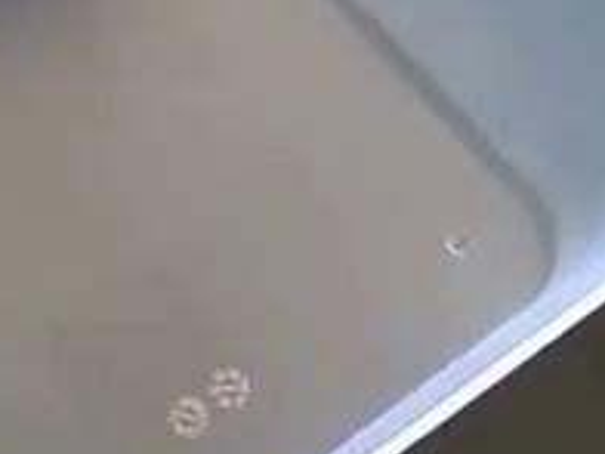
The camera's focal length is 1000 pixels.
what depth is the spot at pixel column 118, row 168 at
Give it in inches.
approx. 8.8 in

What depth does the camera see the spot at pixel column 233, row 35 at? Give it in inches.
approx. 9.6 in

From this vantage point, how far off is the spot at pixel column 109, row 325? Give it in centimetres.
approx. 20.9 cm

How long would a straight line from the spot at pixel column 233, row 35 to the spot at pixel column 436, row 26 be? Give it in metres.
approx. 0.045 m

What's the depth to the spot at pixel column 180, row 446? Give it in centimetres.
approx. 20.2 cm

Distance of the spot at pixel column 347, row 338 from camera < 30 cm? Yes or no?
yes

